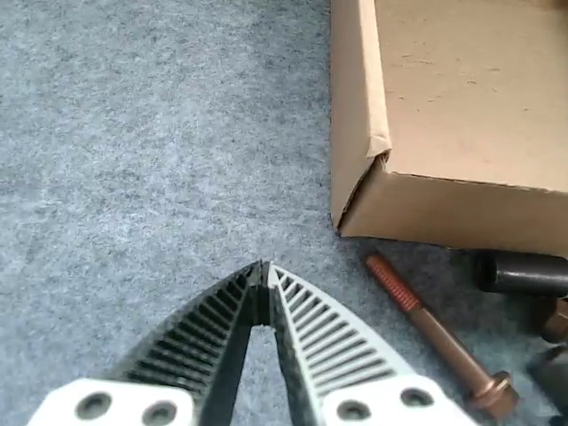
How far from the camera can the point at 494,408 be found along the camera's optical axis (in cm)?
14.6

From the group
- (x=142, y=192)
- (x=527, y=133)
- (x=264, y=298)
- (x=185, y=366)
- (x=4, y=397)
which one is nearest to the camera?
(x=185, y=366)

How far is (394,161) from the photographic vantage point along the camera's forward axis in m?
0.20

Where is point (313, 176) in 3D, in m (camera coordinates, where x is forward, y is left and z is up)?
(0.193, -0.015, 0.018)

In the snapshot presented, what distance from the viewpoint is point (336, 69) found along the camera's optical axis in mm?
195

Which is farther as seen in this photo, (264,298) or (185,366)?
(264,298)

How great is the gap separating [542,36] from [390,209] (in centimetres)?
18.4

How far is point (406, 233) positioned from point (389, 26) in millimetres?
134

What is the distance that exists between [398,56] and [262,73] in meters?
0.08

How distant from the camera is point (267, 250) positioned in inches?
6.94

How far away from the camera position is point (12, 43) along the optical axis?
0.705ft

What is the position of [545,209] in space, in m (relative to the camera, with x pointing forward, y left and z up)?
(0.139, -0.091, 0.001)

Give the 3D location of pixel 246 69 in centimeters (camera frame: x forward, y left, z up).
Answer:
(21.8, 2.0, 7.7)

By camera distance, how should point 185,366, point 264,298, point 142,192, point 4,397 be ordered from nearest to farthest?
point 185,366, point 264,298, point 4,397, point 142,192

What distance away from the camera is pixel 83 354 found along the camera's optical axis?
154 mm

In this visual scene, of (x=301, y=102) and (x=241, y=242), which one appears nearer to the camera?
(x=241, y=242)

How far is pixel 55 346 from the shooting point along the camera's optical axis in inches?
6.10

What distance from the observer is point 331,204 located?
18.4 centimetres

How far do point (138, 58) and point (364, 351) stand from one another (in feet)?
0.64

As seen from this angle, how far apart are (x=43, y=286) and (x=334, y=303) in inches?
4.96

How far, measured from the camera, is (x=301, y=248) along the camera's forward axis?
178 mm

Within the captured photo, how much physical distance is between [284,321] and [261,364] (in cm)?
6.6

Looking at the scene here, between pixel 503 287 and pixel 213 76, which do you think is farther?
pixel 213 76
